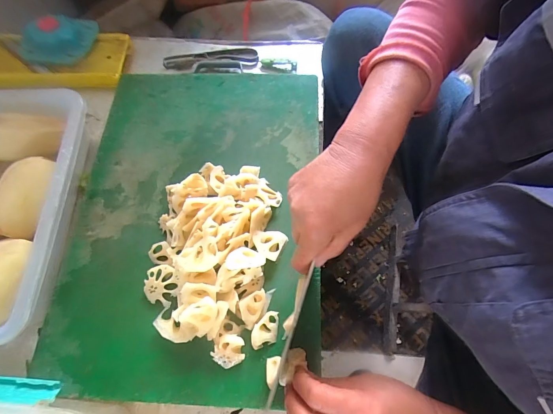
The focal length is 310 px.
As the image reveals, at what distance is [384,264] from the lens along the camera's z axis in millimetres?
808

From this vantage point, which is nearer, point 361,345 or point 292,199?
point 292,199

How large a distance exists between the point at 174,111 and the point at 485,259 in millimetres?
435

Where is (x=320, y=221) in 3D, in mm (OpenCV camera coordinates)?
(40, 13, 280)

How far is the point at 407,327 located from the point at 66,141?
760 mm

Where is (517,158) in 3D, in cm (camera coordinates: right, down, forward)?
(17.1, -3.5, 22.4)

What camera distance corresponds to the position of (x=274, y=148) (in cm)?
44.9

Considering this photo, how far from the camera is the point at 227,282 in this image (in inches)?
13.96

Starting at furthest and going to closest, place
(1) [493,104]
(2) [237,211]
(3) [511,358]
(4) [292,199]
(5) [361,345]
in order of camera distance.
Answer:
(5) [361,345] → (2) [237,211] → (4) [292,199] → (1) [493,104] → (3) [511,358]

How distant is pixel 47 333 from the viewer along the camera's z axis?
0.363 metres

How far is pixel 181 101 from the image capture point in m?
0.480

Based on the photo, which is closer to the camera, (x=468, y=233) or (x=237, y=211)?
(x=468, y=233)

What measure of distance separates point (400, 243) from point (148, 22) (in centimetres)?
84.5

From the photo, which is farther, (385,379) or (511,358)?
(385,379)

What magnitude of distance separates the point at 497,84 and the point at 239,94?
348 millimetres

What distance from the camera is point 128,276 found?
1.270 feet

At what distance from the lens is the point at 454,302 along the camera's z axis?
9.80 inches

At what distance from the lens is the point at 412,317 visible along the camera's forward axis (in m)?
0.744

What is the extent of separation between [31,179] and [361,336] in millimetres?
699

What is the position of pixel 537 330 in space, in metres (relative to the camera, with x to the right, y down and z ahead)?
(0.144, 0.068, 0.173)

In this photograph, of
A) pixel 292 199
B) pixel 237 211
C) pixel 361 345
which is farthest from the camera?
pixel 361 345

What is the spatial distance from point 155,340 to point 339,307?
1.689 ft

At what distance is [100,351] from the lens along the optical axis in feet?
1.171
